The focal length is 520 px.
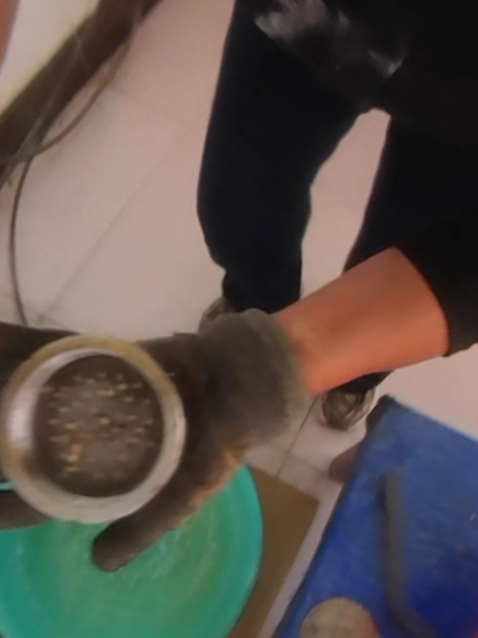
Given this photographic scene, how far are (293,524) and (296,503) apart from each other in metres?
0.044

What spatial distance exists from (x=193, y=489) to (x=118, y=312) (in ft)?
3.283

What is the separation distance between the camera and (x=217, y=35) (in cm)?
150.8

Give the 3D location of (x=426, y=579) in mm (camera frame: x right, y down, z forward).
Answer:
(213, 295, 574)

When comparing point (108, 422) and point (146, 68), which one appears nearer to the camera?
point (108, 422)

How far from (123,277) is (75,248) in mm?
127

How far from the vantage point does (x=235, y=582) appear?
80.9 cm

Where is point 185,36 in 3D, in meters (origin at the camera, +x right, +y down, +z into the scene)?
(-0.146, -0.772, 1.489)

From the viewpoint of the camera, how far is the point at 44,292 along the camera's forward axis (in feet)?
3.918

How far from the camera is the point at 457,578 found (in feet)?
1.894

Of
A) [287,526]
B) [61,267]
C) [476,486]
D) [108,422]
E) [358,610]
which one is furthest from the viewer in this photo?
[61,267]

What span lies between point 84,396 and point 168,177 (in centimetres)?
111.4

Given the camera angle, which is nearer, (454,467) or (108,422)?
(108,422)

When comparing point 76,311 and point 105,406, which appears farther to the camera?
point 76,311

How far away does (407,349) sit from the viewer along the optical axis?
351 mm

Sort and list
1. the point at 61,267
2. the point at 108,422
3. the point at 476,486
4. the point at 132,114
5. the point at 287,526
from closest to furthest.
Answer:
the point at 108,422 → the point at 476,486 → the point at 287,526 → the point at 61,267 → the point at 132,114

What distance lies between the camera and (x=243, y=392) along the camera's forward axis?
1.070 feet

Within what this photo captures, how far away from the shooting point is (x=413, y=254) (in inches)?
16.43

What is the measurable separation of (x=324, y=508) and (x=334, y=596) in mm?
480

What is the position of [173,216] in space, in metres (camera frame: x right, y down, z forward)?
(-0.166, -0.256, 1.338)

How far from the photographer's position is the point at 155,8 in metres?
1.479

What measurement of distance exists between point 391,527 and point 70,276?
35.95 inches

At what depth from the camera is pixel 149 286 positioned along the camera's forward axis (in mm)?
1312
